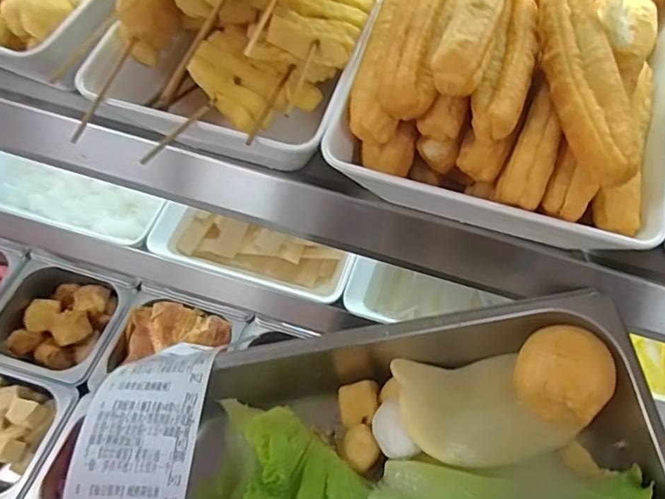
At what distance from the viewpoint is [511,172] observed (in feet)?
0.901

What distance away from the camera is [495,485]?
11.37 inches

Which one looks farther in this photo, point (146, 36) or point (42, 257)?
point (42, 257)

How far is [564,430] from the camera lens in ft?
1.043

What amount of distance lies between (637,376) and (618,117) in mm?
158

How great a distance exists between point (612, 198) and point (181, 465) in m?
0.277

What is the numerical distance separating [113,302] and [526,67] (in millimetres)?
760

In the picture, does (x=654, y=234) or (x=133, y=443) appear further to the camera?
(x=133, y=443)

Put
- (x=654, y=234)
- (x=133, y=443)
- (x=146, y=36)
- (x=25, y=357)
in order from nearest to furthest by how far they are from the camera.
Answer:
(x=654, y=234), (x=133, y=443), (x=146, y=36), (x=25, y=357)

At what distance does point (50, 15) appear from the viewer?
0.368 meters

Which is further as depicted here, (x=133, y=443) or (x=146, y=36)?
(x=146, y=36)

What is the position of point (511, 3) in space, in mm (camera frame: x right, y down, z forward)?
(112, -151, 313)

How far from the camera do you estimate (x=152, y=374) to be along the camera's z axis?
1.053 ft

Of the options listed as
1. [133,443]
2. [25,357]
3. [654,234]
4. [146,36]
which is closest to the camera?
[654,234]

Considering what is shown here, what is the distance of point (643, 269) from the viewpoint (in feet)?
1.118

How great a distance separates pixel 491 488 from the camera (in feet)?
0.946

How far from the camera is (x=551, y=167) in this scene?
273mm

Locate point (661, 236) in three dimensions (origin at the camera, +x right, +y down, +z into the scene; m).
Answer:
(0.180, -0.007, 0.262)

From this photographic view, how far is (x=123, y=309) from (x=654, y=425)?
2.450 feet

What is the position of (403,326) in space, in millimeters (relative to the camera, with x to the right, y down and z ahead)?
(46, 48, 325)

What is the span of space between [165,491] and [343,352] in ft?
0.427

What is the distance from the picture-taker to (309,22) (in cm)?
32.0

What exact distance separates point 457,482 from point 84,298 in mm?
721
